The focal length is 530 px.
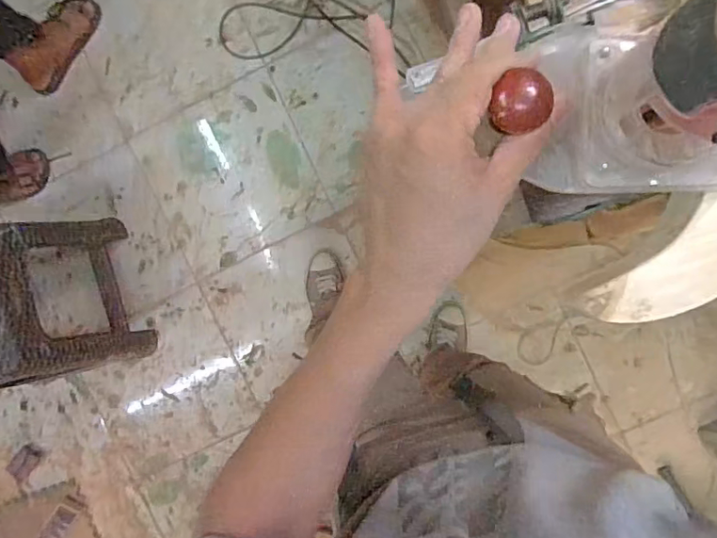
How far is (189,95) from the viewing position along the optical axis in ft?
4.301

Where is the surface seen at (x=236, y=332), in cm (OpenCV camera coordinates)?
(-31.9, 16.7, 134.7)

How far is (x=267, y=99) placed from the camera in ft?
4.309

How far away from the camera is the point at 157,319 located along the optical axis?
1.325 meters

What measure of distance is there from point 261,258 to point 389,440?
905 mm

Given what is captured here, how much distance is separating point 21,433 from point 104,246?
589mm

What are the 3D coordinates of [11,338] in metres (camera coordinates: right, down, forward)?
(-0.632, 0.128, 0.925)

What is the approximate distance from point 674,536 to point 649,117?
257 millimetres

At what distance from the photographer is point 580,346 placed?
1307 mm

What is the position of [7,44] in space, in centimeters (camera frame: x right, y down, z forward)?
(-79.4, -49.9, 120.3)

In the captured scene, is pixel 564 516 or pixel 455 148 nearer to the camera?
pixel 455 148

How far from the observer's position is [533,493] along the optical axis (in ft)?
1.105

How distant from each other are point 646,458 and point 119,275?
4.476 ft

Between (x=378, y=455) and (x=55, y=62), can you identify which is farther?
(x=55, y=62)

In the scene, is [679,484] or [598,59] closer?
[598,59]

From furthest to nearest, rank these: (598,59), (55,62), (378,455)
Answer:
1. (55,62)
2. (378,455)
3. (598,59)

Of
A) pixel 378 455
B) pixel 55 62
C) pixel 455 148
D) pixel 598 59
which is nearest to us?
pixel 455 148

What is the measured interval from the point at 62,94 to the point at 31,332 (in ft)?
2.122

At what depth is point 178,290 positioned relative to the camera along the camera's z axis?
133.4cm

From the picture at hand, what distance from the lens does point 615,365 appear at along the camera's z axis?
1308mm

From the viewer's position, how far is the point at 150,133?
4.313 ft

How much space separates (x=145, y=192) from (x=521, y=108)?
1.206m

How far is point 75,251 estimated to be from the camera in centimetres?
129.7
